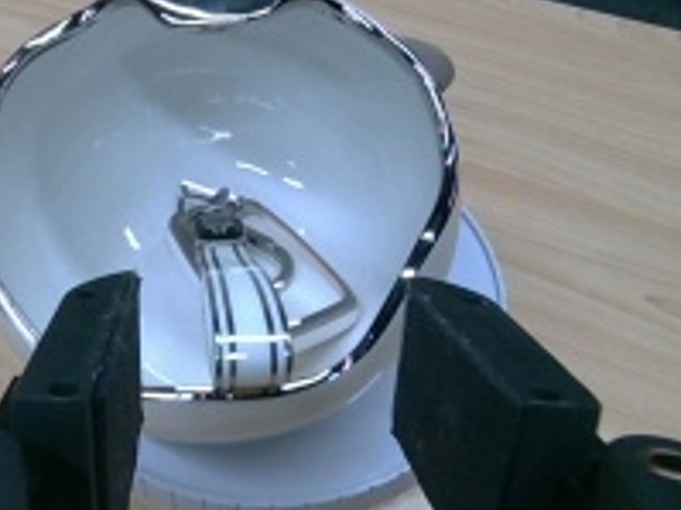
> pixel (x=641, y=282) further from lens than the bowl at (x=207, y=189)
Yes
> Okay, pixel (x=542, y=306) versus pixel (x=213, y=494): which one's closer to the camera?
Pixel (x=213, y=494)
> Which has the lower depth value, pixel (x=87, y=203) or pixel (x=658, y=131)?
Pixel (x=87, y=203)
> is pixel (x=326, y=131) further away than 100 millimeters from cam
Yes
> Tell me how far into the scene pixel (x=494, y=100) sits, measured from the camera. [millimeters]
361 millimeters
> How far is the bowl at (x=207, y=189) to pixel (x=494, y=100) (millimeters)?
163 millimeters
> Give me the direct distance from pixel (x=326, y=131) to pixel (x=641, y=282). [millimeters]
136 millimeters
